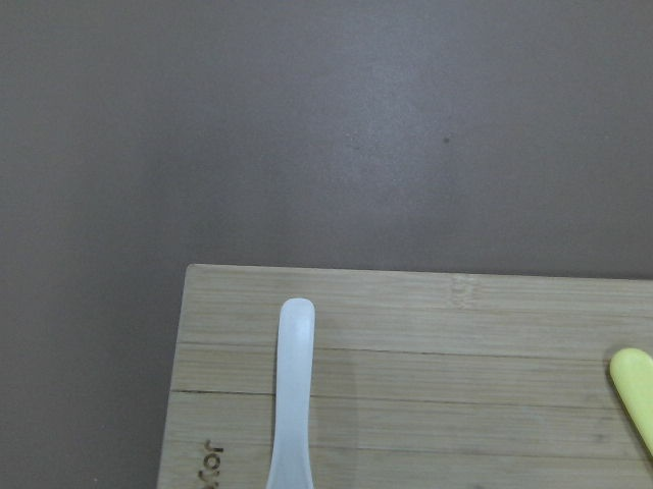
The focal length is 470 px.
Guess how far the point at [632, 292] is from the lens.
242 millimeters.
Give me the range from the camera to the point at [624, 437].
221 millimeters.
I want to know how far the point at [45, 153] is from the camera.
281 millimeters.
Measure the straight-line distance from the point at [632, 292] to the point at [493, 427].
102 millimeters.
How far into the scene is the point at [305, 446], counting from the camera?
205 millimeters.
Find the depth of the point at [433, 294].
241 millimeters.
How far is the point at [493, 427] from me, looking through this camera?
222 millimeters.
